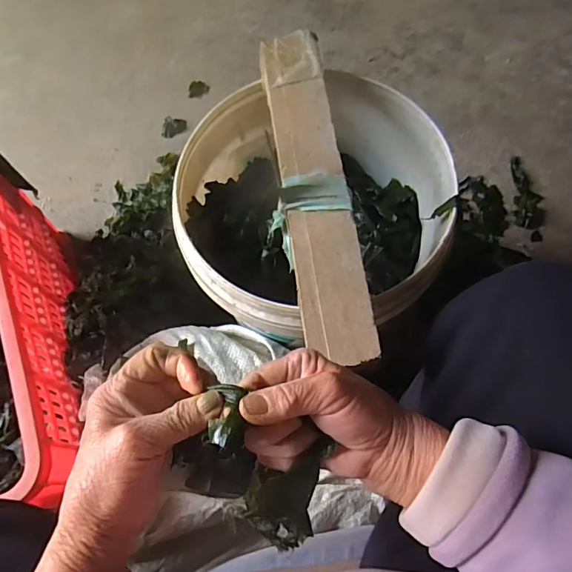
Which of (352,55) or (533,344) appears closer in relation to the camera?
(533,344)

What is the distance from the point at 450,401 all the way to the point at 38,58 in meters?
1.206

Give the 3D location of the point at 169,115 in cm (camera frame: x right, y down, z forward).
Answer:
(-25.7, -37.6, 100.7)

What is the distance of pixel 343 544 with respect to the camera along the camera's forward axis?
0.436 meters

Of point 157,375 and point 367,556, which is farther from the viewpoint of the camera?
point 367,556

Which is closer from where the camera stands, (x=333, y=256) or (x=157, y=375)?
(x=157, y=375)

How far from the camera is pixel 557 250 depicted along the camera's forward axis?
854 mm

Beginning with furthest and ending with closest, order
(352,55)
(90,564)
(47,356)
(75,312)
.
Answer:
1. (352,55)
2. (75,312)
3. (47,356)
4. (90,564)

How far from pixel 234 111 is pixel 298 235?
23.7 cm

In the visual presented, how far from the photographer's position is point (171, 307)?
773 millimetres

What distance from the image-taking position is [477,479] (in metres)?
0.262

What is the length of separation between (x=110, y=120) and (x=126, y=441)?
3.044 feet

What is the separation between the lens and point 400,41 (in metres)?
1.081

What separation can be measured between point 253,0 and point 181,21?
0.615 feet

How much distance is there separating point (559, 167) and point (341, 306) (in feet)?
2.538

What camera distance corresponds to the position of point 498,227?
2.881ft

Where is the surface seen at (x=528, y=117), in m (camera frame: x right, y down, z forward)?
(0.522, -0.362, 0.982)

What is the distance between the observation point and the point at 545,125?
0.971m

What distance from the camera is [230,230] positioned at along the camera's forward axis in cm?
52.4

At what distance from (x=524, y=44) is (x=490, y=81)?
147 millimetres

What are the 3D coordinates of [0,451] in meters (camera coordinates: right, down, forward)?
(-0.368, 0.213, 0.588)

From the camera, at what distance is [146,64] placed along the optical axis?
1065mm

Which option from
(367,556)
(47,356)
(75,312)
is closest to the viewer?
(367,556)
